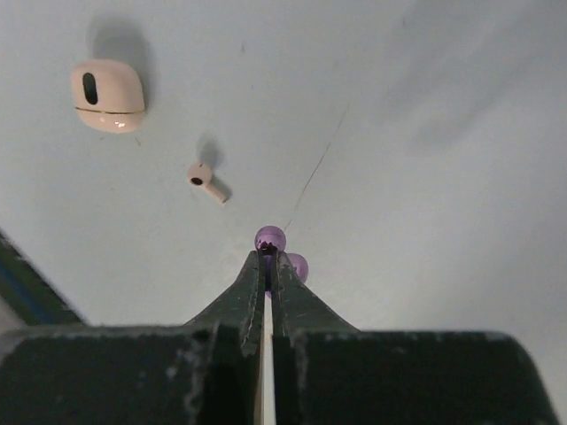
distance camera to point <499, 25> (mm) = 151
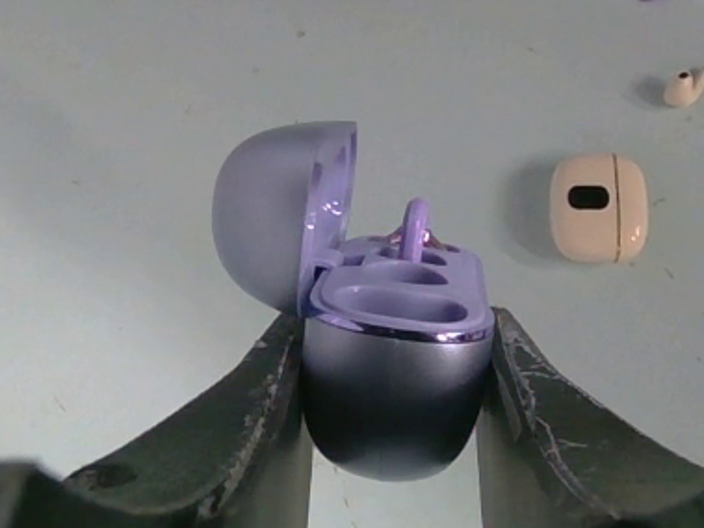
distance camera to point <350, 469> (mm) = 78
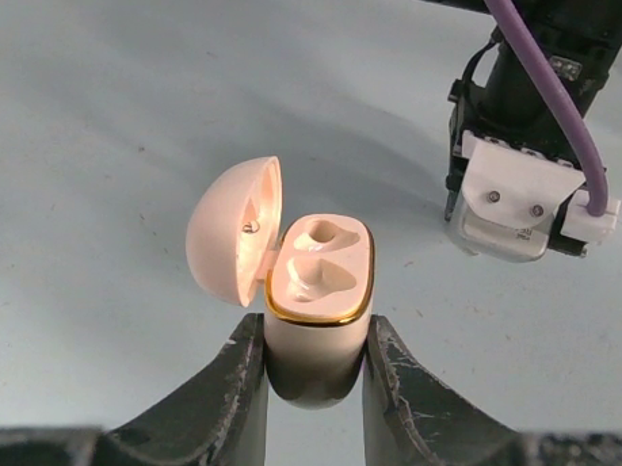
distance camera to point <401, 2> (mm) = 530
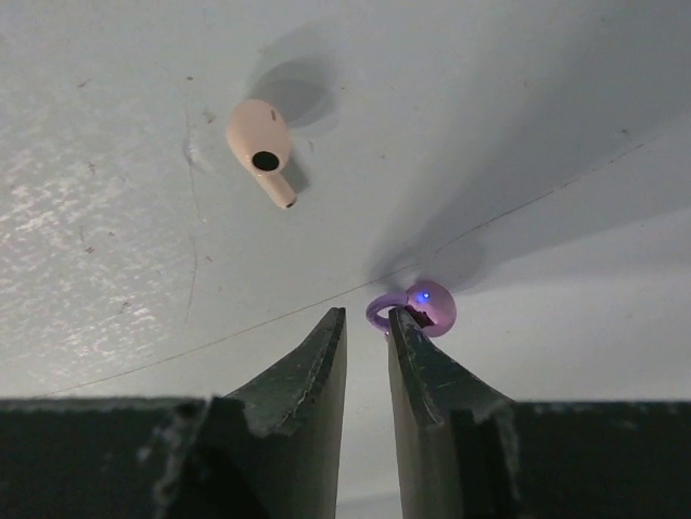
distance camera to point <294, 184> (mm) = 131
